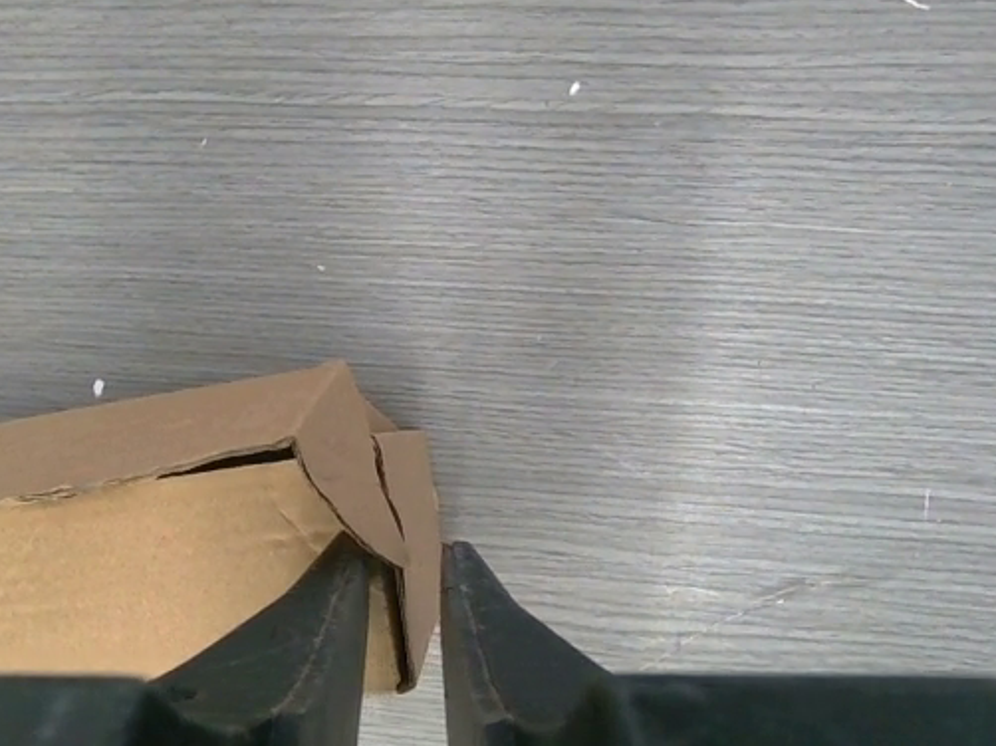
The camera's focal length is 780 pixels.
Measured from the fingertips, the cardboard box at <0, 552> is 0.09 m away.
